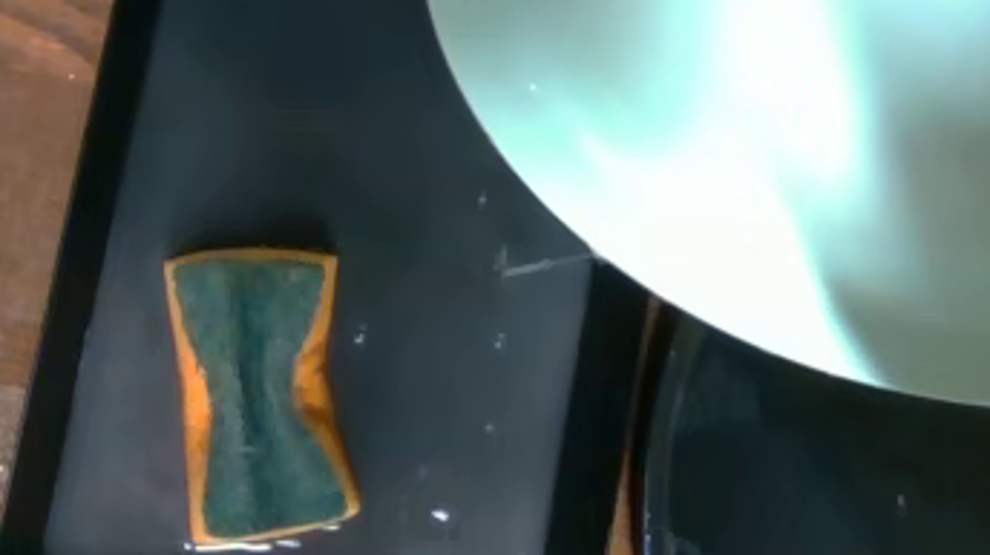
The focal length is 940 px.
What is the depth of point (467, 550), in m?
0.339
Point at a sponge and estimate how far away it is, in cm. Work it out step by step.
Location: (271, 490)
Edge pixels: (248, 250), (276, 536)
Apparent size = √((276 - 248)² + (536 - 250)²) = 287 px
True size ≈ 9.2 cm
Depth = focal length × true size / apparent size = 940 × 9.2 / 287 = 30.1 cm
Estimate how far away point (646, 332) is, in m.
0.329
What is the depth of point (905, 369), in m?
0.195
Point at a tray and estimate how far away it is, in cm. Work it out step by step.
Location: (283, 133)
Edge pixels: (68, 224), (637, 345)
Apparent size = √((637 - 68)² + (345 - 224)²) = 582 px
True size ≈ 19.4 cm
Depth = focal length × true size / apparent size = 940 × 19.4 / 582 = 31.3 cm
